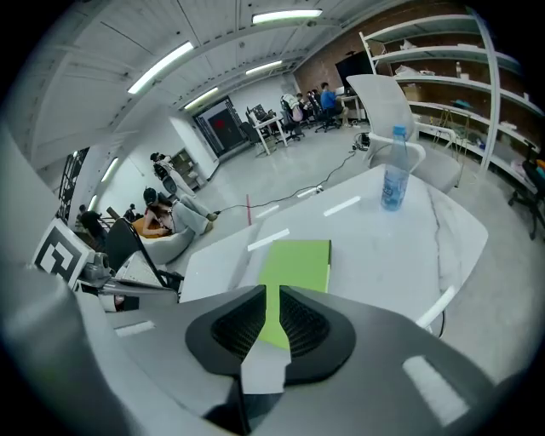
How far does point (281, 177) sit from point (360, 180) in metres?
1.399

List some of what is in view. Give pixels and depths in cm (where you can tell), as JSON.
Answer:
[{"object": "book", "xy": [298, 264], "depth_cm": 28.4}, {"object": "bottle", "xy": [394, 180]}]

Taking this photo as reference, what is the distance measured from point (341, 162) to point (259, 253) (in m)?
1.605

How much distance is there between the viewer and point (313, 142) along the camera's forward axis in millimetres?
2385

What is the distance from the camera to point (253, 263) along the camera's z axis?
0.375 m

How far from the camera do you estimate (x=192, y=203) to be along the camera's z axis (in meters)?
1.476

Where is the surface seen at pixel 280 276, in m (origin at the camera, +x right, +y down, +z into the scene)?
(0.018, 0.125, 0.282)

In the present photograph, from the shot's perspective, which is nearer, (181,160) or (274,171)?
(274,171)

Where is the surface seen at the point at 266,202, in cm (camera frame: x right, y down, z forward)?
(-6.7, -22.2, 143.0)

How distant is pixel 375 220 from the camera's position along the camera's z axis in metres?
0.304

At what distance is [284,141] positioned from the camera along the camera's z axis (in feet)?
9.176

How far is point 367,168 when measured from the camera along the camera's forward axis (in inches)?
44.93

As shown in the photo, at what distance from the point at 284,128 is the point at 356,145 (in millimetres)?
2037

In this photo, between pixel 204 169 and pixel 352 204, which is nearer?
pixel 352 204

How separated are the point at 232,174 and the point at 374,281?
10.753ft

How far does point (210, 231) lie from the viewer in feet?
4.933

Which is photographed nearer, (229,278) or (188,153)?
(229,278)

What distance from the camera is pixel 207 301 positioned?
0.072 meters
